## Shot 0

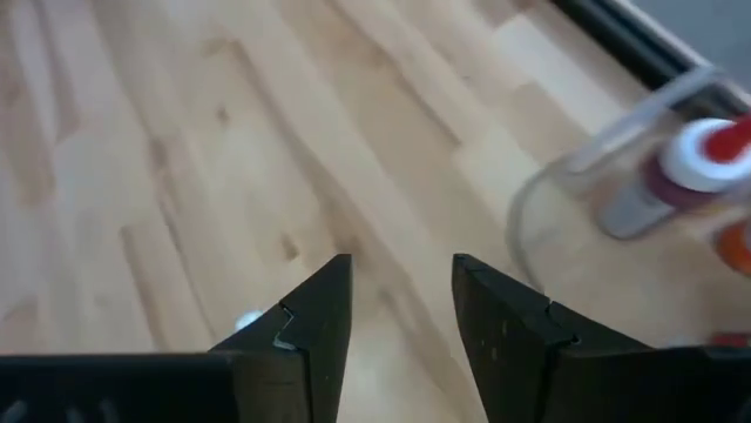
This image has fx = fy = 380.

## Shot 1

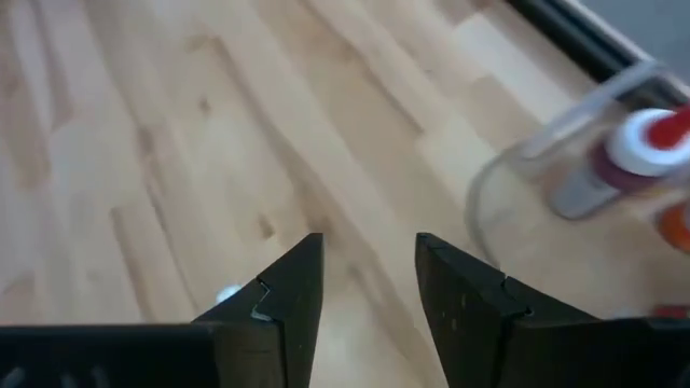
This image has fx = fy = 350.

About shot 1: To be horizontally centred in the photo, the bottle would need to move left.
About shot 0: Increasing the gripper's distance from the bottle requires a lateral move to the left.
